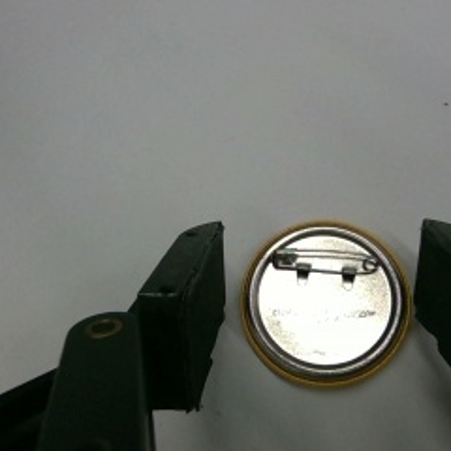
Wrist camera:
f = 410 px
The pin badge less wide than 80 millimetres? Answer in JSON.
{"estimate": true}
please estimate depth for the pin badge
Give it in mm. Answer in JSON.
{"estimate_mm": 106}
